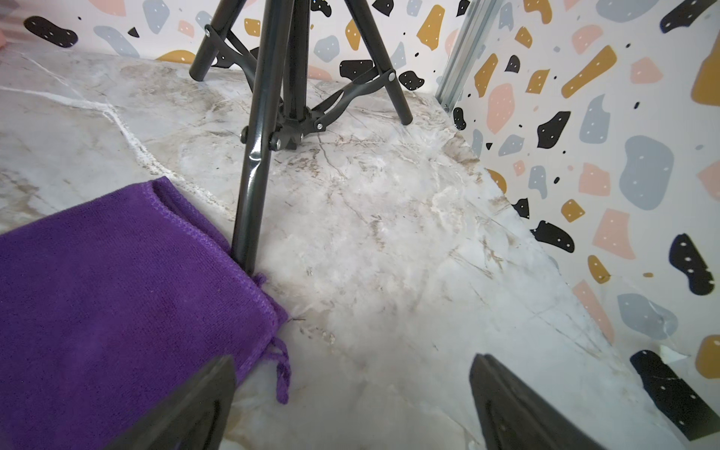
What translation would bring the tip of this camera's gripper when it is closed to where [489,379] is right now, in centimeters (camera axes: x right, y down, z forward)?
(4.6, -0.1, -0.9)

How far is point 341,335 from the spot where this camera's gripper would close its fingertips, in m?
0.068

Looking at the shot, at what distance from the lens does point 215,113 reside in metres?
0.278

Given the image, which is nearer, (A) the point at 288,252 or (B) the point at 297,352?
(B) the point at 297,352

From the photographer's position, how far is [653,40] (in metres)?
0.216

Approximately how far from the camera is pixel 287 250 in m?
0.191

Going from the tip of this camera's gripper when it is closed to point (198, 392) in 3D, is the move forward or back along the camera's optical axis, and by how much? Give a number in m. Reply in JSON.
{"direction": "back", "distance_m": 0.021}

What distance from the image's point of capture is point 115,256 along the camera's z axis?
154mm

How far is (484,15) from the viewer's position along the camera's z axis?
38.3cm

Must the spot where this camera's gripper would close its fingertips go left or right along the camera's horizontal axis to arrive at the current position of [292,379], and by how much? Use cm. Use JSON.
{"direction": "left", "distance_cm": 3.6}

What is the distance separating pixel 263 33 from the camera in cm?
15.6

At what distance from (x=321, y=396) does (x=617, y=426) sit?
18.8 cm

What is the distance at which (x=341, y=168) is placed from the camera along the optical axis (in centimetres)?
26.1

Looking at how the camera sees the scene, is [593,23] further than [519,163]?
No

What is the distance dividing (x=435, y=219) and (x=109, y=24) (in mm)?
466

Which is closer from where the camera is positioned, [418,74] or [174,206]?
[174,206]

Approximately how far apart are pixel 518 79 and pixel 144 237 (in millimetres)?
439

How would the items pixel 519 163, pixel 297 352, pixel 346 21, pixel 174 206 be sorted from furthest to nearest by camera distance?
pixel 346 21 > pixel 519 163 > pixel 174 206 > pixel 297 352

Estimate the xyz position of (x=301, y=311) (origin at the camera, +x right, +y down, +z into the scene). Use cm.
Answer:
(-3.5, 5.4, 16.5)

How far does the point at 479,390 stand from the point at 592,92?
0.316 meters

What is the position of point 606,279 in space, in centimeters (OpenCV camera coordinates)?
(24.9, 5.2, 24.8)

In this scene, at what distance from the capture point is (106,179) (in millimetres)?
198

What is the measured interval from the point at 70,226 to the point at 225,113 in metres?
0.172

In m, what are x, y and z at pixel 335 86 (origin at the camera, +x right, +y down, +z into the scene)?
(-0.029, -0.188, 0.371)

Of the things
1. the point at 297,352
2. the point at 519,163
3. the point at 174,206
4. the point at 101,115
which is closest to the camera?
the point at 297,352

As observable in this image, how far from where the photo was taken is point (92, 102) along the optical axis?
0.821 feet

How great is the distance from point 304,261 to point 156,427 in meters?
0.128
